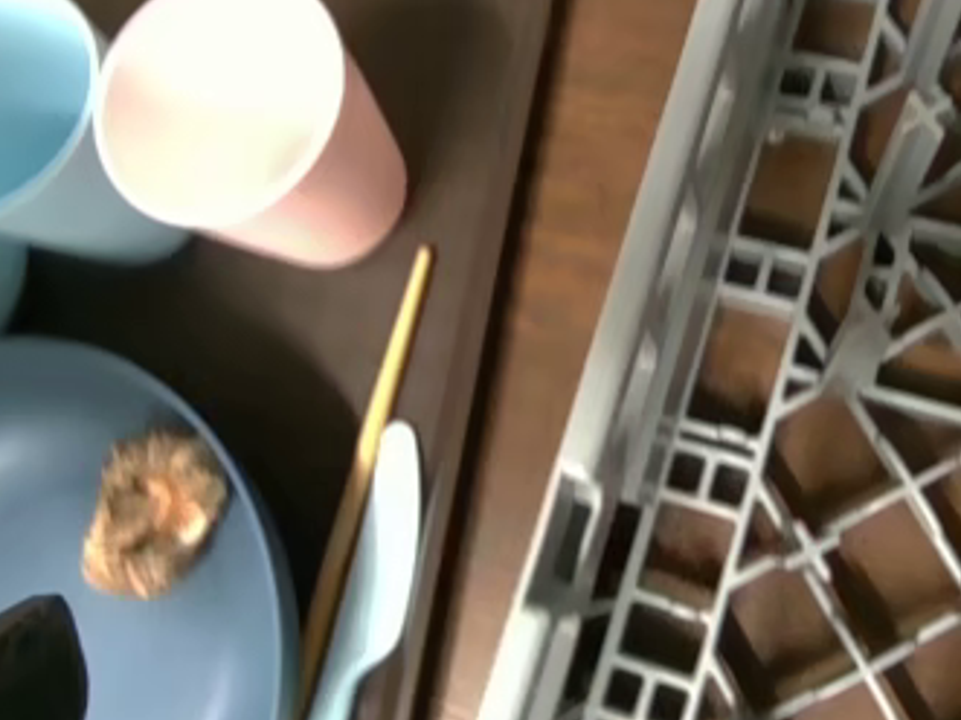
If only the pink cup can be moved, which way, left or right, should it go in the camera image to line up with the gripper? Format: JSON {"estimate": "right"}
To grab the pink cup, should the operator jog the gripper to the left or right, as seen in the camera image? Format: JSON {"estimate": "left"}
